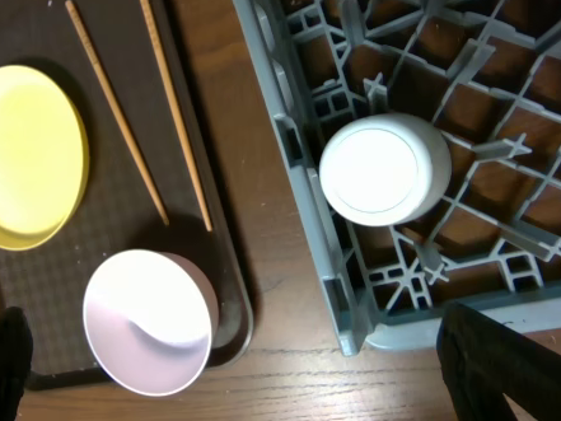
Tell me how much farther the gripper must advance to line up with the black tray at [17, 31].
385 mm
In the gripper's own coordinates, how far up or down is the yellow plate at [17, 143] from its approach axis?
down by 63 mm
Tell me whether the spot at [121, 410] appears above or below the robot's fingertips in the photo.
below
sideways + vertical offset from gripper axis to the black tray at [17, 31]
left by 221 mm and up by 45 mm
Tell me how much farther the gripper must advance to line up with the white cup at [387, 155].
126 mm
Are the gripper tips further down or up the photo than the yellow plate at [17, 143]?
down
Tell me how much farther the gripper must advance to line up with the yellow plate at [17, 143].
340 mm
